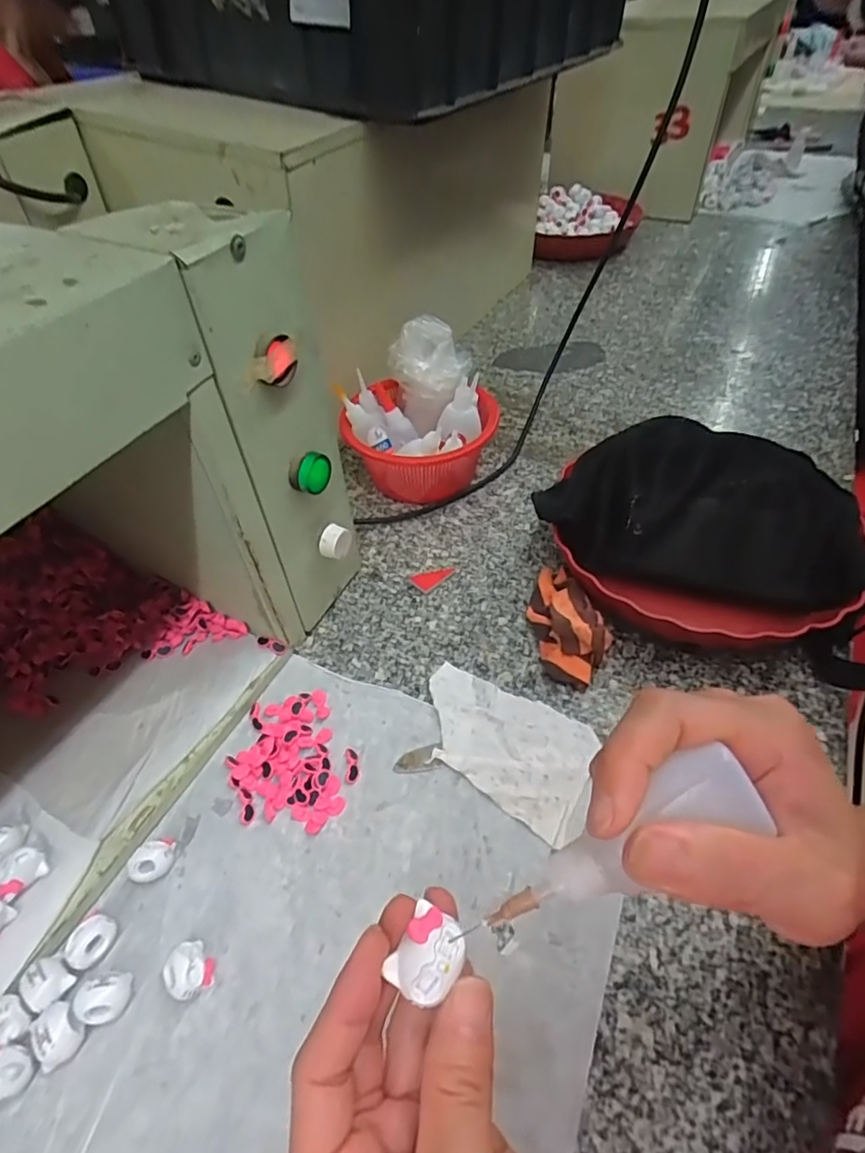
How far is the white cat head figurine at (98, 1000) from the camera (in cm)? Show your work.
Endpoints: (72, 999), (130, 999)
Physical size ≈ 3.1 cm
Apparent size = 130 − 72 = 58 px
Focal length ≈ 570 px
Depth = focal length × physical size ÷ apparent size = 570 × 3.1 ÷ 58 = 30.5 cm
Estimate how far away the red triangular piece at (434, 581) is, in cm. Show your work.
Endpoints: (409, 580), (454, 570)
Physical size ≈ 4.1 cm
Apparent size = √((454 − 409)² + (580 − 570)²) = 46 px
Depth = focal length × physical size ÷ apparent size = 570 × 4.1 ÷ 46 = 50.8 cm
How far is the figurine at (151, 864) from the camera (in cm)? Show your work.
Endpoints: (169, 839), (136, 883)
Physical size ≈ 3.4 cm
Apparent size = √((169 − 136)² + (883 − 839)²) = 55 px
Depth = focal length × physical size ÷ apparent size = 570 × 3.4 ÷ 55 = 35.2 cm
